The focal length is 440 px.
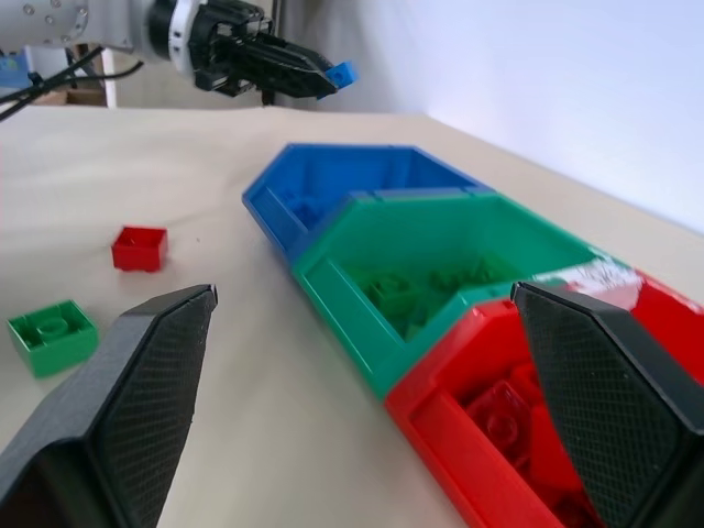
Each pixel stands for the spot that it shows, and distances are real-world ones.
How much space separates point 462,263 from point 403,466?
18.6cm

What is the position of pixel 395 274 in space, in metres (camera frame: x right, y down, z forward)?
(0.036, 0.008, 0.313)

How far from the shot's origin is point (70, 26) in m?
0.290

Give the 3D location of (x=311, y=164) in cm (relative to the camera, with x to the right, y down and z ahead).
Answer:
(-3.0, -8.6, 38.3)

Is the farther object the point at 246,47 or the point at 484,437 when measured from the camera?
the point at 246,47

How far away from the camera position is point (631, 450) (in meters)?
0.063

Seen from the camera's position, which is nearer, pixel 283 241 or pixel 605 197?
pixel 283 241

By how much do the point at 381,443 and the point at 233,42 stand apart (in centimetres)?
27.7

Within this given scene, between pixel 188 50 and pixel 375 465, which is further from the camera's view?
pixel 188 50

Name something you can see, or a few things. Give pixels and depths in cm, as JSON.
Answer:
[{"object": "bins", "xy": [440, 275], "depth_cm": 34.4}]

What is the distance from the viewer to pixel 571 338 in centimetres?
7.9

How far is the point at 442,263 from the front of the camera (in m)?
0.345

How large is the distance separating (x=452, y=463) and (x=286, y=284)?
0.592ft

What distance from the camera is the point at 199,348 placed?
0.090 m

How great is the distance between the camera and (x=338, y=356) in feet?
0.876

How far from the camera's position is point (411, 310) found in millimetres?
298

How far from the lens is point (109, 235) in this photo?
344 mm

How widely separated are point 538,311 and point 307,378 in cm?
17.8
